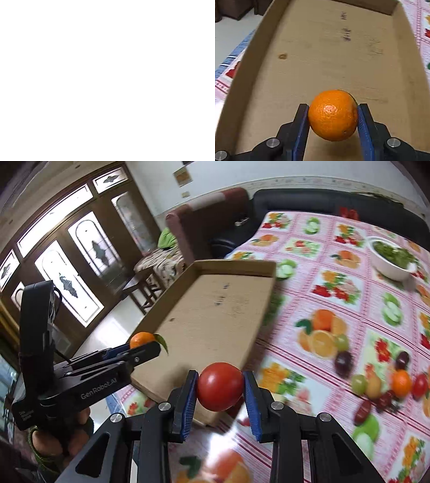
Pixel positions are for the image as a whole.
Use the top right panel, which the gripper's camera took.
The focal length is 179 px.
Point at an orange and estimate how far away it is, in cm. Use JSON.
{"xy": [333, 115], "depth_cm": 10.1}
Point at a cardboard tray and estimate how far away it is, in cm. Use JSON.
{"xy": [272, 23], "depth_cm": 23.7}
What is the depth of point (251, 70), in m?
0.190
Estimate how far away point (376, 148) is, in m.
0.078
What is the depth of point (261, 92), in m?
0.187
